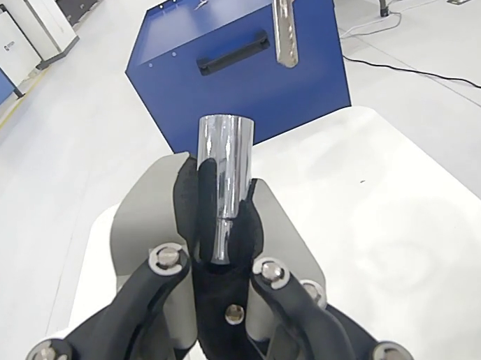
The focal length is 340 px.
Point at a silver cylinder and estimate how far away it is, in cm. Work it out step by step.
Position in the image: (224, 137)
Edge pixels: (218, 263), (227, 114)
Apparent size = √((227 - 218)² + (263 - 114)²) = 149 px
Actual size ≈ 5.0 cm
Distance = focal length × actual size / apparent size = 340 × 5.0 / 149 = 11.4 cm
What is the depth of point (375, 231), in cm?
42.4
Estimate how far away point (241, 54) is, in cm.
61.4
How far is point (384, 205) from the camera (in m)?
0.45
